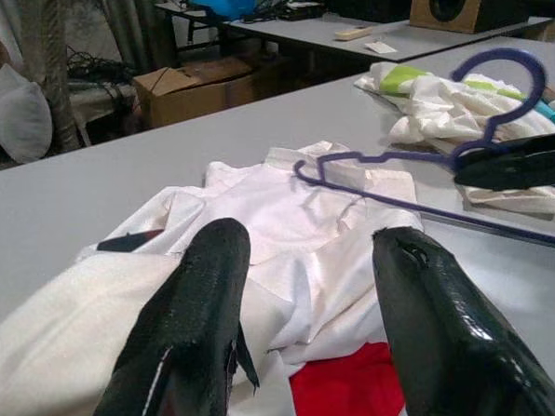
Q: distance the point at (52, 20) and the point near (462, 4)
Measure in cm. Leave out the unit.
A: 110
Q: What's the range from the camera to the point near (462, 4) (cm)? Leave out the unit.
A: 98
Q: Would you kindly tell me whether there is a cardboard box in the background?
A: Yes, there is a brown cardboard box in the background.
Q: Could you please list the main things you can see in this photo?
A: I can see black gripper fingers, a hanger, white and red fabric, pale tables, a cardboard box and some dark cables.
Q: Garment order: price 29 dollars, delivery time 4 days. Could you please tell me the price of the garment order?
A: The price of the garment order is 29 dollars.
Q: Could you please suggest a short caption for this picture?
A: Robot gripper above crumpled clothing
